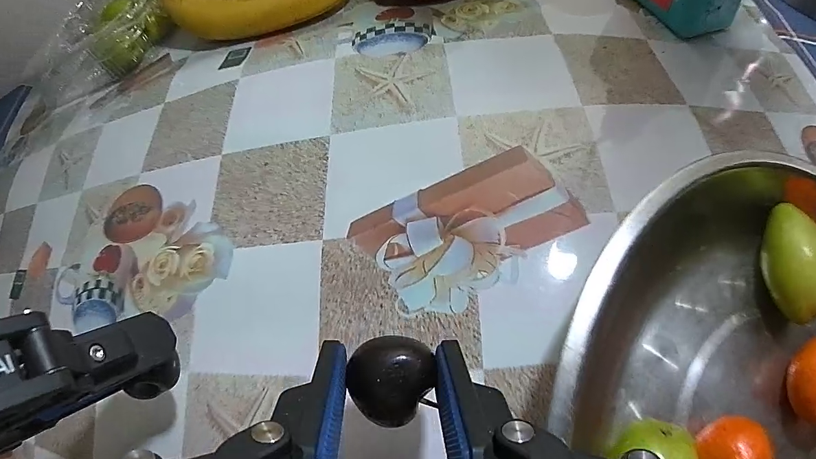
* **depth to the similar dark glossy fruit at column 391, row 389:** 11.3 centimeters
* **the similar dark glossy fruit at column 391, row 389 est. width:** 2.4 centimeters
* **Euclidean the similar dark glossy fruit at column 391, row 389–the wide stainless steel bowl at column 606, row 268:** 8.0 centimeters
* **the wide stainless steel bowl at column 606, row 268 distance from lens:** 12.6 centimeters
